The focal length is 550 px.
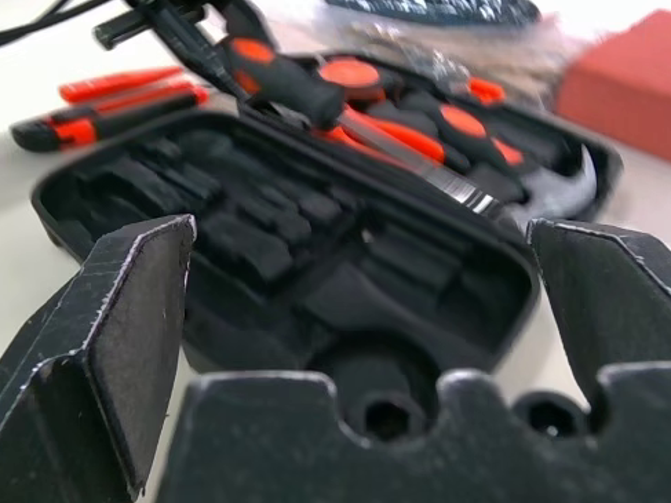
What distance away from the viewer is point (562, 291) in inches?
3.69

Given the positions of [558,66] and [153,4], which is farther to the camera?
[558,66]

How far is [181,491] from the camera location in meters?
0.043

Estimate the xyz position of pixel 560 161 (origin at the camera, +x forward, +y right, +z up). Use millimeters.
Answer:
(363, 150, 60)

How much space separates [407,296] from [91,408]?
0.214 m

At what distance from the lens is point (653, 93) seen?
0.405 meters

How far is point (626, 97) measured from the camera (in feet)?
1.365

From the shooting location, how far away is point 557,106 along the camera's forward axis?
44.8 cm

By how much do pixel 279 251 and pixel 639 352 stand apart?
213 millimetres

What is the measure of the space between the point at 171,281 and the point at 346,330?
15.9cm

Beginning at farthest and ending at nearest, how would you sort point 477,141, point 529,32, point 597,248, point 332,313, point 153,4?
point 529,32 → point 477,141 → point 153,4 → point 332,313 → point 597,248

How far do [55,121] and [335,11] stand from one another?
30.9 centimetres

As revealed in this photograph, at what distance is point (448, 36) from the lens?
19.50 inches

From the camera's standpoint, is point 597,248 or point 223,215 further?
point 223,215

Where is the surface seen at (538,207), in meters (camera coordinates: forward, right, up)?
(0.319, 0.119, 0.026)

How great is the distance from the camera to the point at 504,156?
0.352 m

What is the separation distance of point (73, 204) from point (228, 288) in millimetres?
105

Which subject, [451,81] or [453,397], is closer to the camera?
[453,397]

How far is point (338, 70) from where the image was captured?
1.349ft

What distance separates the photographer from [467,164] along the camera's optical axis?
347 mm

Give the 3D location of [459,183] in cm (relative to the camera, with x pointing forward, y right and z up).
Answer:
(32.3, 7.4, 4.1)

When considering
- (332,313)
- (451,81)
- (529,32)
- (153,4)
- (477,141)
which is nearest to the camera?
(332,313)

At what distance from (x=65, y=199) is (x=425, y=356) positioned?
0.207 meters
